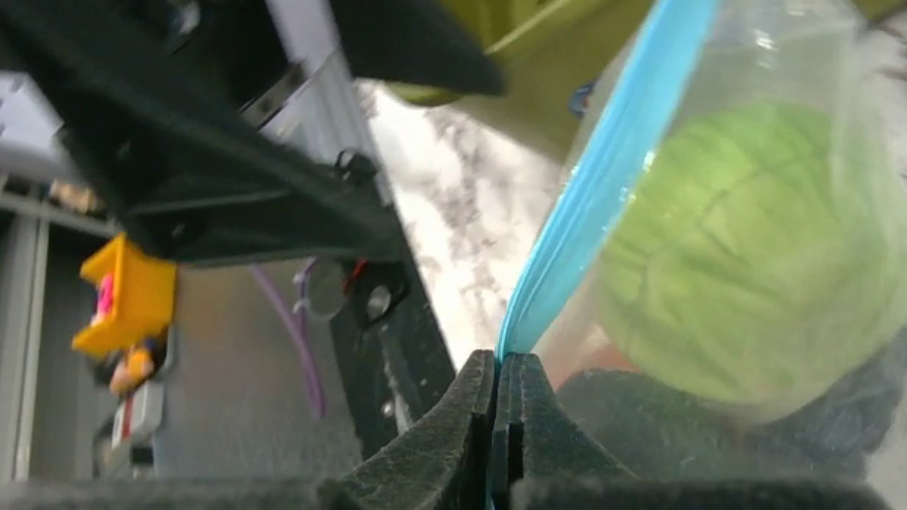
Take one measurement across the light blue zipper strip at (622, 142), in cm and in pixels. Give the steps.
Real size ≈ 1.3 cm
Endpoints: (595, 128), (646, 154)
Apparent size = √((646 − 595)² + (154 − 128)²) = 57 px
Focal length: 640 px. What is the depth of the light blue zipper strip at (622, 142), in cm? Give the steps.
Distance = focal length × real size / apparent size = 640 × 1.3 / 57 = 14.6 cm
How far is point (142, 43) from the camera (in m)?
0.163
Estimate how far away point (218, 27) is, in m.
0.226
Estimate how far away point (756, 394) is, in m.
0.188
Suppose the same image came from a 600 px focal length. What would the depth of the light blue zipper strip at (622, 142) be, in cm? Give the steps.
Distance = focal length × real size / apparent size = 600 × 1.3 / 57 = 13.7 cm
